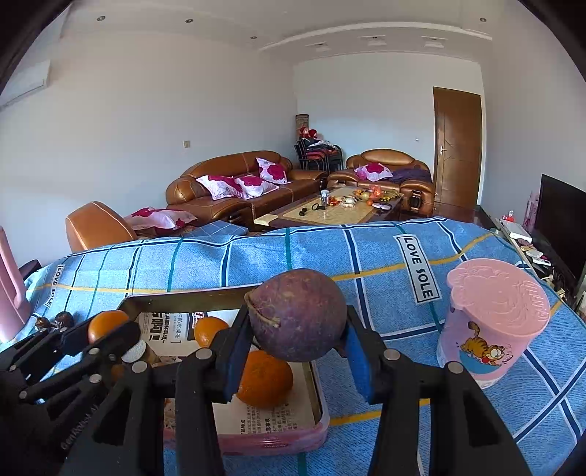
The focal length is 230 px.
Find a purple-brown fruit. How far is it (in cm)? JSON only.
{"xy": [297, 309], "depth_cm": 9.1}
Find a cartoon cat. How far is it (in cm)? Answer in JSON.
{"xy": [475, 346], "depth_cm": 11.3}
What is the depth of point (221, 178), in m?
2.163
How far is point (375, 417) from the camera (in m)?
0.128
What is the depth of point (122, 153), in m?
1.621
